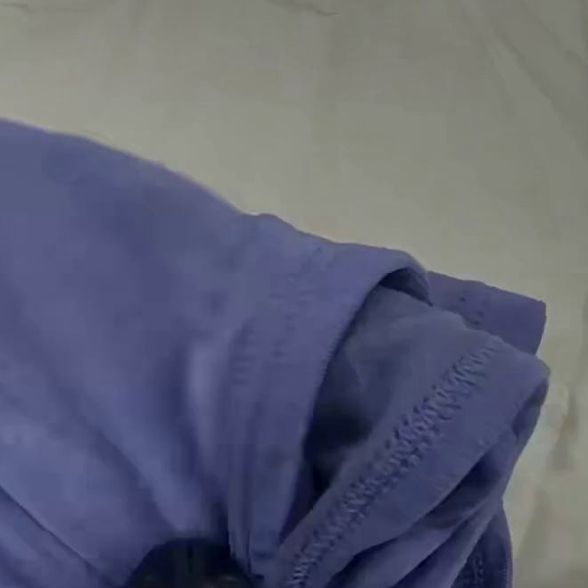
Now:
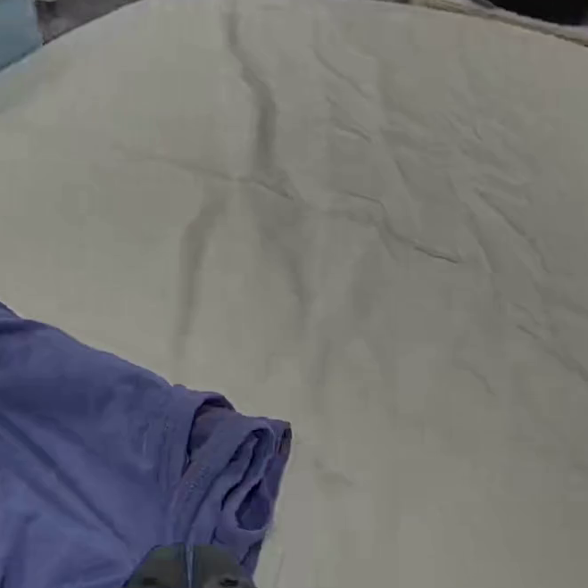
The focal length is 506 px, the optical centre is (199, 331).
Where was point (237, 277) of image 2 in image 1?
out of view
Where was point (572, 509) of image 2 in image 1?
[247, 45]
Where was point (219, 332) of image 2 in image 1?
out of view
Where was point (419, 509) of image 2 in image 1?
out of view
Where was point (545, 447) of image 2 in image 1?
out of view
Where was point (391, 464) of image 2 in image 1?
out of view
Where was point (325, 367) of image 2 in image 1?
out of view
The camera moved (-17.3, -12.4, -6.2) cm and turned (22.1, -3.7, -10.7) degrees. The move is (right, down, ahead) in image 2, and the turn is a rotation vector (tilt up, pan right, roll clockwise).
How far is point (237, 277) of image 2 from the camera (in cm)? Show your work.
Match in image 1: out of view, so can't triangulate
Depth ≈ 36.8 cm
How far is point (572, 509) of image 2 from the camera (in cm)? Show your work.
Match in image 1: (247, 45)
Lens distortion: too large to triangulate
Depth ≈ 22.2 cm
